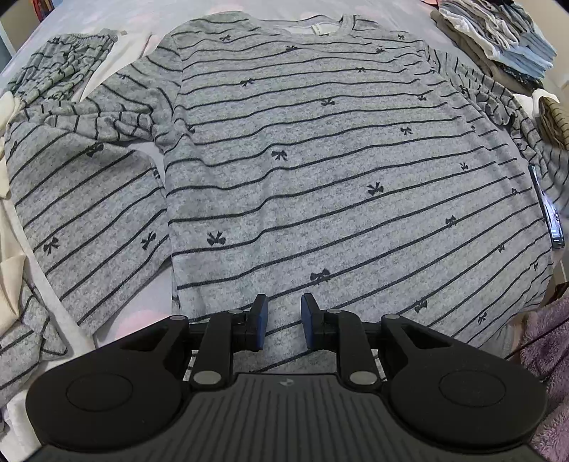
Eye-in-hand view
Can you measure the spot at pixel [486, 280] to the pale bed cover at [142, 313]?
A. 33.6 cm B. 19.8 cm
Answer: A.
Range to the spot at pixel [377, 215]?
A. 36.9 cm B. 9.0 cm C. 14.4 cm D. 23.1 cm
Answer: D.
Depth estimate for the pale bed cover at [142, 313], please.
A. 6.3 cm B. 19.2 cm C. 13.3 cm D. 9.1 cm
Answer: B.
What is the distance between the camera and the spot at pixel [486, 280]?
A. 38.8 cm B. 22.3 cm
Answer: B.
